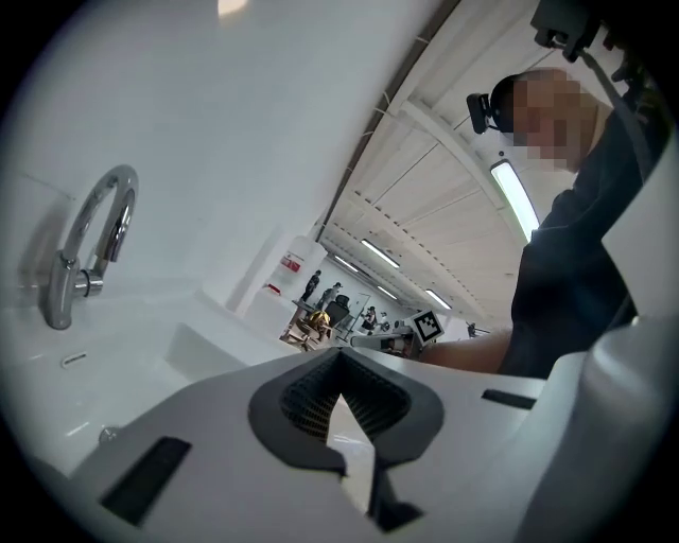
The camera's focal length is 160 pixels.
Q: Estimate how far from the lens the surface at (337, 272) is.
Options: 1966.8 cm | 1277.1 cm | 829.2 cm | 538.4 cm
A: 538.4 cm
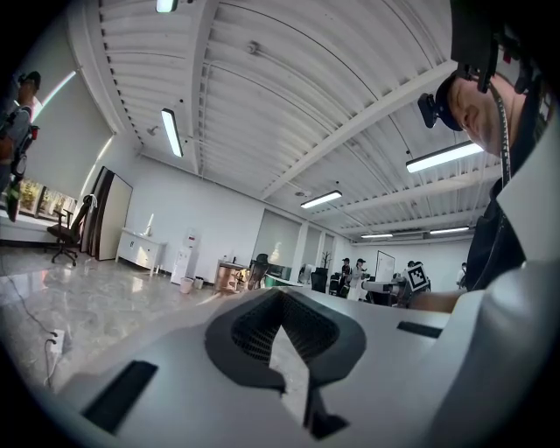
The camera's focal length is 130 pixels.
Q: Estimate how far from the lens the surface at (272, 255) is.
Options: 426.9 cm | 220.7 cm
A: 426.9 cm
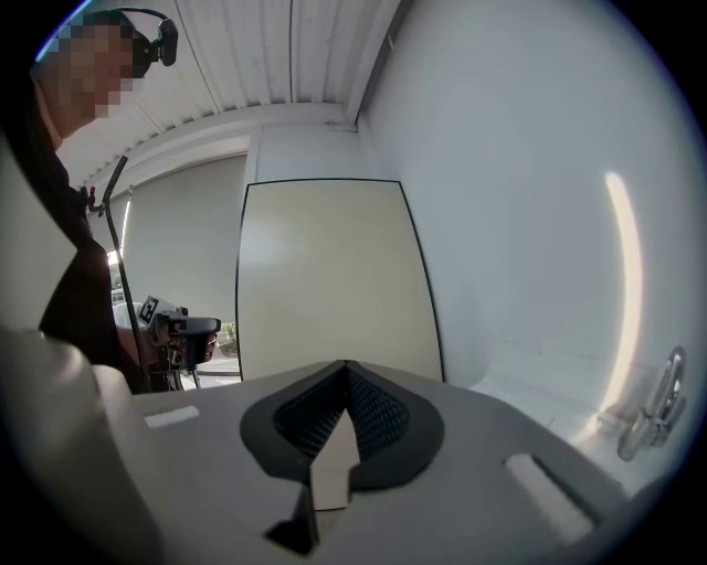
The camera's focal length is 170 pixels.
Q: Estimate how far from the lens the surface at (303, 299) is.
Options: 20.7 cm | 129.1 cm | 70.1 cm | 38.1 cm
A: 70.1 cm
